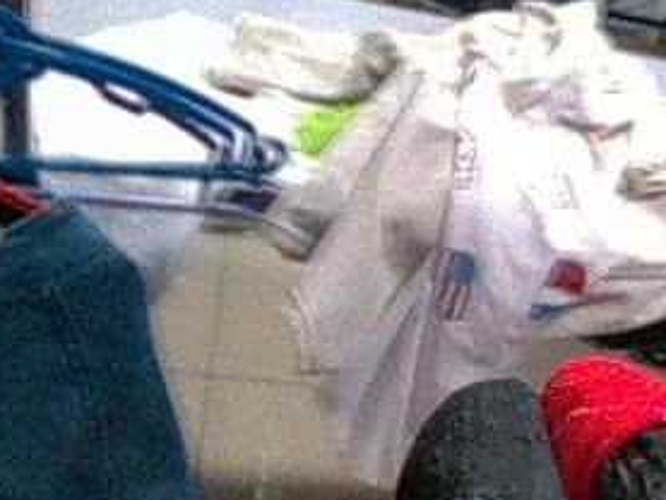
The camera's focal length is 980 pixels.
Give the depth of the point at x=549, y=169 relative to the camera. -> 29.7 inches
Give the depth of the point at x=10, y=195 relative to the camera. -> 18.4 inches
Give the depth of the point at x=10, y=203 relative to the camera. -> 18.4 inches
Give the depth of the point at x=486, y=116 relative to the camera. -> 30.4 inches
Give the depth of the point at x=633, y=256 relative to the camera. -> 29.0 inches
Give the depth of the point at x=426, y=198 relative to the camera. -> 28.5 inches
